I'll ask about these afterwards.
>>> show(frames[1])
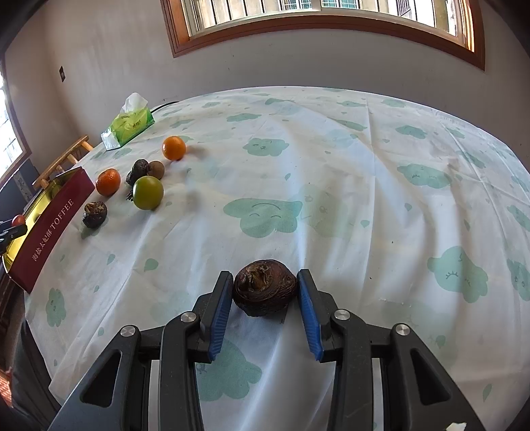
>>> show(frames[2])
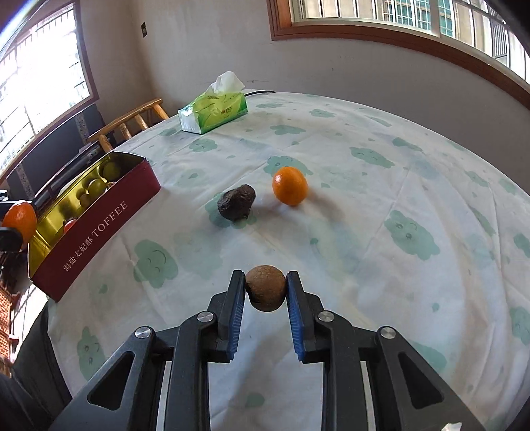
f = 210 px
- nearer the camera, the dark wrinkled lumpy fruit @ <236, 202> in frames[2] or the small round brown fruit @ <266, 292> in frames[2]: the small round brown fruit
